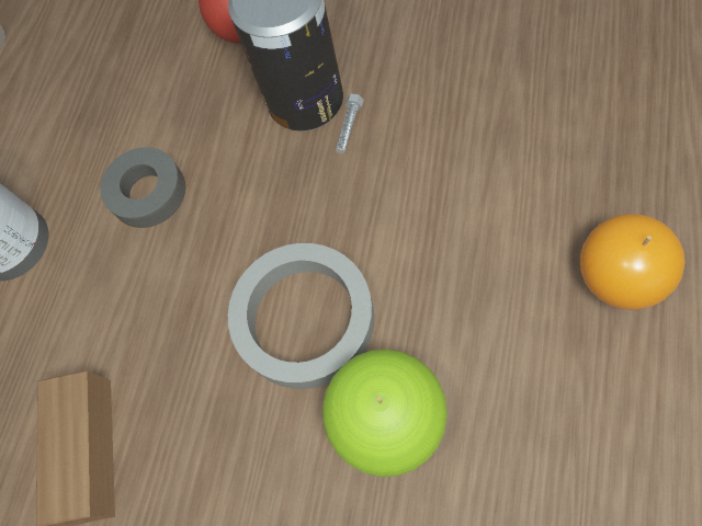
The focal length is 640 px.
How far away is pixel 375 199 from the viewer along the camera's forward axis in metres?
0.506

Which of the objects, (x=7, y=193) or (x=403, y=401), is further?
(x=7, y=193)

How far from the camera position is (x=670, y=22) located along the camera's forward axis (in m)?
0.536

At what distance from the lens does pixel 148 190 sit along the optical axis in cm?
53.5

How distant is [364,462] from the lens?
14.98 inches

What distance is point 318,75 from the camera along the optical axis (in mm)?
479

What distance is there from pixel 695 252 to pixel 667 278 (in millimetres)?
76

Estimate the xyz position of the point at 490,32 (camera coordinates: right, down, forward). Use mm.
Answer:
(121, -200, 553)

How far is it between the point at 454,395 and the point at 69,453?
0.261m

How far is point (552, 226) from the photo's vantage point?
1.577ft

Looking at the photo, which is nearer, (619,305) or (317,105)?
(619,305)

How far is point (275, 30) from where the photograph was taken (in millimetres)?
427

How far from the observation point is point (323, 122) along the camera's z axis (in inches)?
20.82

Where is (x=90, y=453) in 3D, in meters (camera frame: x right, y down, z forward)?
(-0.173, 0.126, 0.424)

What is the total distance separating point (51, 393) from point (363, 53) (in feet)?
1.216

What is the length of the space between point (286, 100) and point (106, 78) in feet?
0.658
